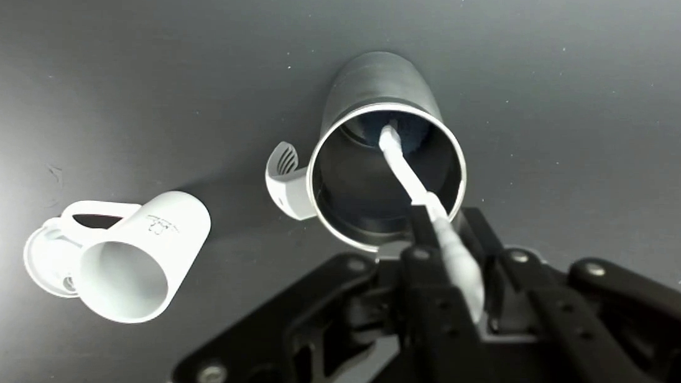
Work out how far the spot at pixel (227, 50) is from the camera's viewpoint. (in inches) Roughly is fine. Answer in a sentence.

In camera coordinates, the spot at pixel (227, 50) has a depth of 17 inches.

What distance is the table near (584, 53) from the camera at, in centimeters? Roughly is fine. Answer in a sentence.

The estimated depth of the table near (584, 53) from the camera is 42 centimeters.

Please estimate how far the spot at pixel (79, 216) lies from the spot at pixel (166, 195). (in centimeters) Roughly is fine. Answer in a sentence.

The spot at pixel (79, 216) and the spot at pixel (166, 195) sit about 9 centimeters from each other.

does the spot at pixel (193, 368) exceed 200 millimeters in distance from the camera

no

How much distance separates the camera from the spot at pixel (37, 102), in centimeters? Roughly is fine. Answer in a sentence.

In camera coordinates, the spot at pixel (37, 102) has a depth of 47 centimeters.

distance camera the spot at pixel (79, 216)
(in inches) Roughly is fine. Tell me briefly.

The spot at pixel (79, 216) sits 17 inches from the camera.

